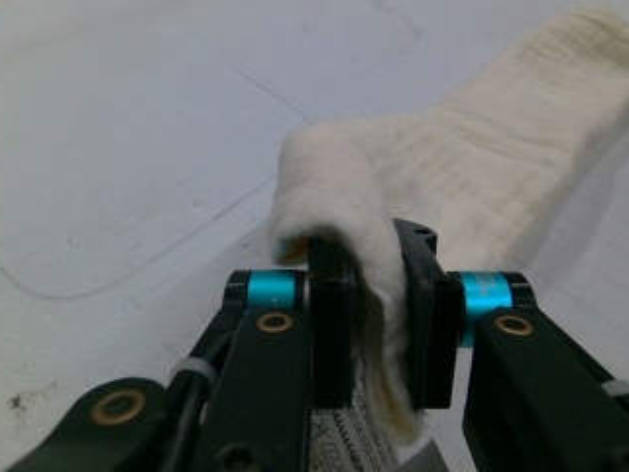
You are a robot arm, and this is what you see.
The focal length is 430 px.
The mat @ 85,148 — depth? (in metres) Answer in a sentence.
It's 0.194 meters away.
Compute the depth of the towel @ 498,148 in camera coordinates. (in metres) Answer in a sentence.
The camera is 0.179 meters from the towel @ 498,148.
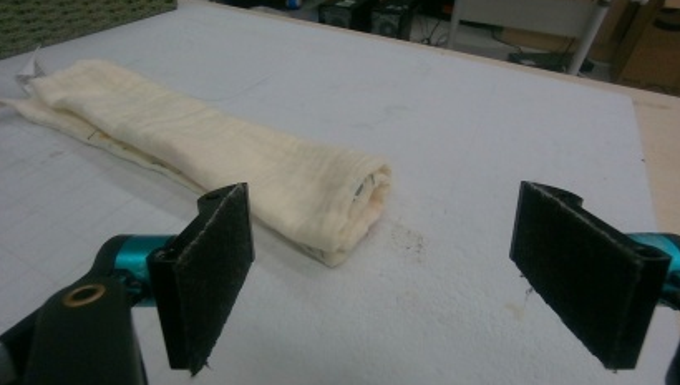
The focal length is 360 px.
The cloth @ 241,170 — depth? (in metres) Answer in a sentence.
It's 0.215 meters away.
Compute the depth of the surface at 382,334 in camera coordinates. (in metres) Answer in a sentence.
The camera is 0.162 meters from the surface at 382,334.
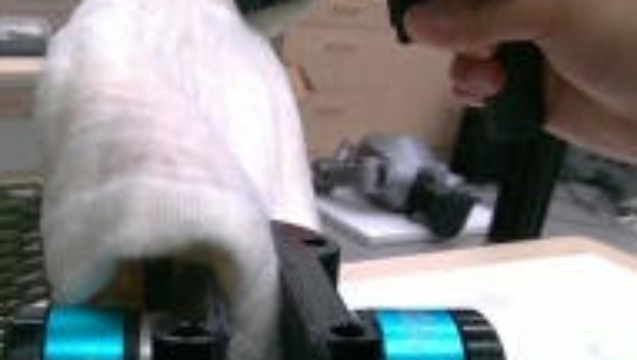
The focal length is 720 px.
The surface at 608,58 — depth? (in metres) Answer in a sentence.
It's 0.301 meters away.
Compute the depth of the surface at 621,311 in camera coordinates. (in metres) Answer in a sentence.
The camera is 0.684 meters from the surface at 621,311.
